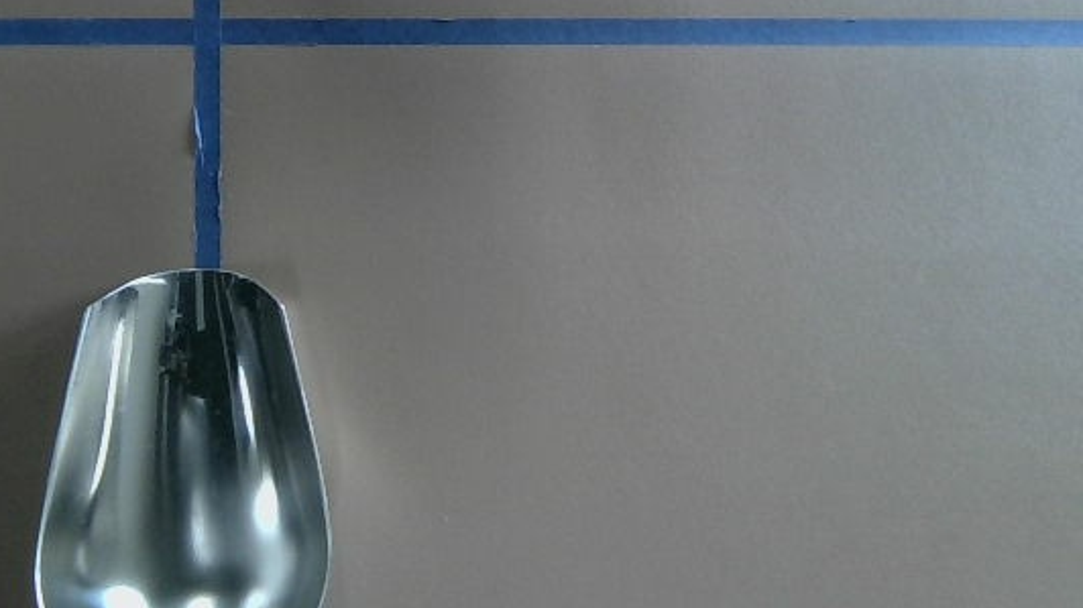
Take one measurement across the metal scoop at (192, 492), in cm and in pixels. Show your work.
Physical span ≈ 9.5 cm
Endpoints: (45, 492), (324, 492)
Span in pixels = 324 - 45 = 279 px
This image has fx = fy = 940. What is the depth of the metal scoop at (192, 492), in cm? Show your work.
Depth = focal length · physical span / span in pixels = 940 · 9.5 / 279 = 32.0 cm
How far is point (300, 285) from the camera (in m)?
0.356
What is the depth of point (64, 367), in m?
0.352
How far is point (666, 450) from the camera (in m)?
0.362
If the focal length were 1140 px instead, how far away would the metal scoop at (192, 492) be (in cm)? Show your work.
Depth = focal length · physical span / span in pixels = 1140 · 9.5 / 279 = 38.8 cm
